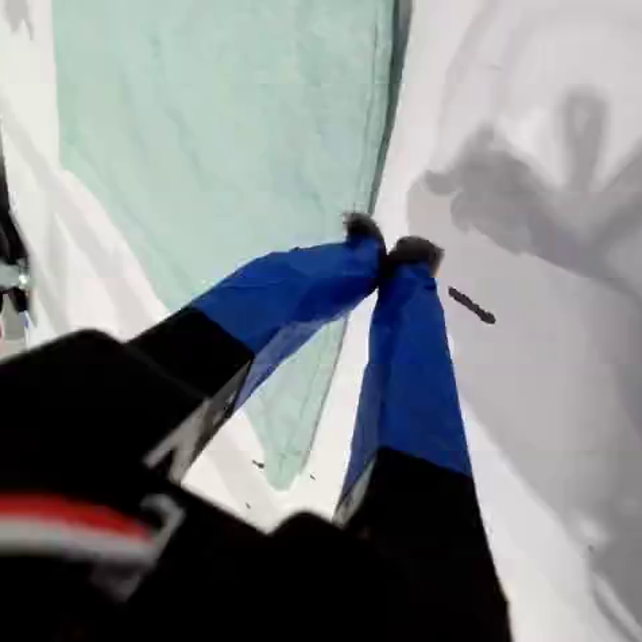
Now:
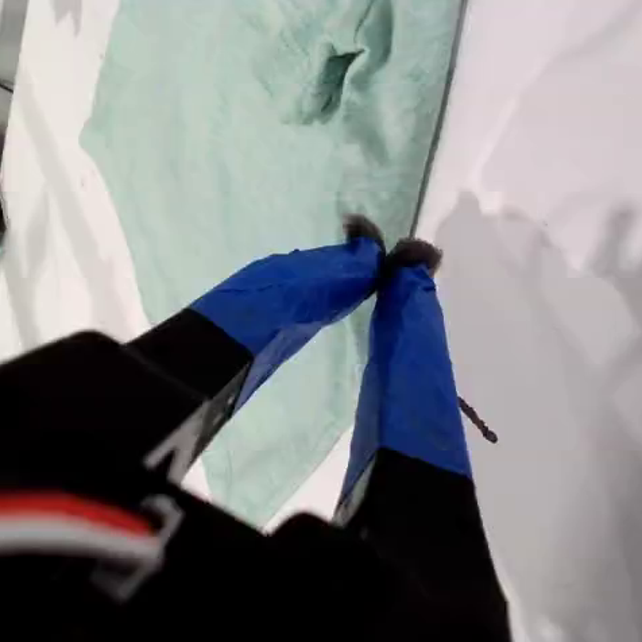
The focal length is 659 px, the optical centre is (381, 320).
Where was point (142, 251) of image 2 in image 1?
[137, 236]
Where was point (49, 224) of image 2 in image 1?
[60, 238]
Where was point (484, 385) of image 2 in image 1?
[469, 265]
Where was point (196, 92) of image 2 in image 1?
[138, 54]
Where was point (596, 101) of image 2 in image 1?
out of view
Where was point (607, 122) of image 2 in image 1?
out of view
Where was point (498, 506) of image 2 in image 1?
[512, 392]
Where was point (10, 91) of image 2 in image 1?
out of view
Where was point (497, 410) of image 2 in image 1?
[487, 289]
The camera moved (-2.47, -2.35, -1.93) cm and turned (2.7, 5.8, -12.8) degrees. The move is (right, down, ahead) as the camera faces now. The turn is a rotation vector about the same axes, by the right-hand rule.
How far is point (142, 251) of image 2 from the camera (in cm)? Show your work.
In image 1: (137, 236)
Lens distortion: small
Without the rotation = (137, 236) rotated by (-2.7, -5.8, 12.8) degrees = (83, 203)
Disparity in x = 83 − 142 = -59 px
Pixels from centre = 83 − 381 = -298 px
Depth = (focal length × move right − pixels from centre × move ahead) ÷ disparity = (659 × (-2.47) − (-298) × (-1.93)) ÷ (-59) = (-1627.73 − 575.14) ÷ (-59) = -2202.87 ÷ (-59) = 37.3 cm
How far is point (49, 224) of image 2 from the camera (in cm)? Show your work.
In image 1: (60, 238)
Lens distortion: small
Without the rotation = (60, 238) rotated by (-2.7, -5.8, 12.8) degrees = (1, 186)
Disparity in x = 1 − 49 = -48 px
Pixels from centre = 1 − 381 = -380 px
Depth = (focal length × move right − pixels from centre × move ahead) ÷ disparity = (659 × (-2.47) − (-380) × (-1.93)) ÷ (-48) = (-1627.73 − 733.4) ÷ (-48) = -2361.13 ÷ (-48) = 49.2 cm
